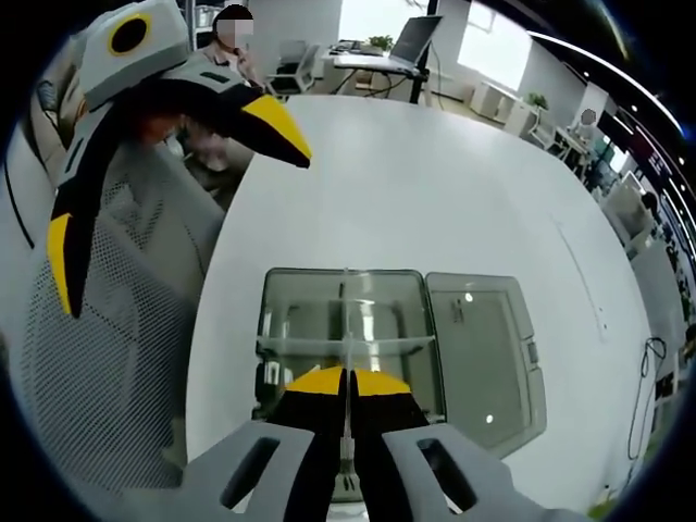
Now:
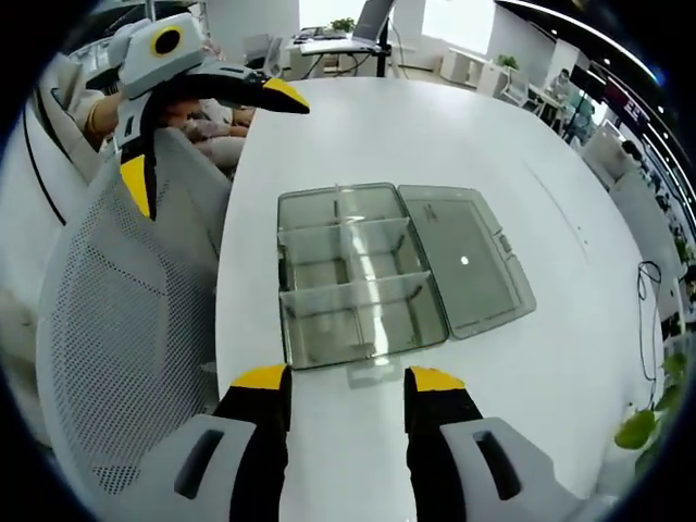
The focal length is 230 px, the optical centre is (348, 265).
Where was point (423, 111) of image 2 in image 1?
[458, 153]
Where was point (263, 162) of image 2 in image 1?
[266, 196]
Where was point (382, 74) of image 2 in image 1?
[415, 100]
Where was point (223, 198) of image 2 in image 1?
[214, 231]
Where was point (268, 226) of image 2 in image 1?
[256, 291]
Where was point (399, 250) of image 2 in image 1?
[411, 356]
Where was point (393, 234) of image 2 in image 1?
[408, 343]
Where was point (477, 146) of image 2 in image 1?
[513, 205]
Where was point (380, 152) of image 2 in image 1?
[406, 205]
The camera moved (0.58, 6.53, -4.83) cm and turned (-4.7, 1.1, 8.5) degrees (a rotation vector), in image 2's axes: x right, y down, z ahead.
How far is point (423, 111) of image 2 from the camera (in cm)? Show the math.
Match in image 1: (458, 153)
Lens distortion: too large to triangulate
Depth by eye ≈ 42.7 cm
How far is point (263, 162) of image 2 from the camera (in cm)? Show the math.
Match in image 1: (266, 196)
Lens distortion: too large to triangulate
Depth by eye ≈ 31.2 cm
